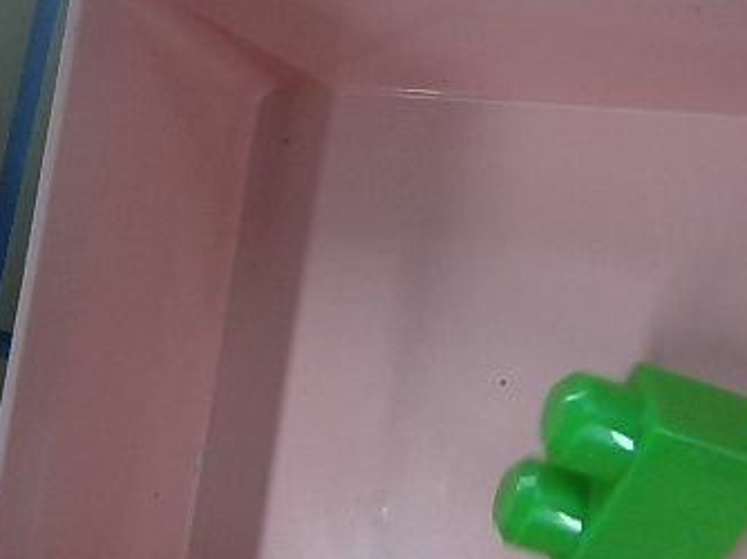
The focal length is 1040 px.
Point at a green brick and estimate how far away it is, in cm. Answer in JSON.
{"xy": [665, 466], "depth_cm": 27.9}
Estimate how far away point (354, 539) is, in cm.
35.3
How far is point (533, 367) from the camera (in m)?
0.342
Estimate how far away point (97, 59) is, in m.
0.296
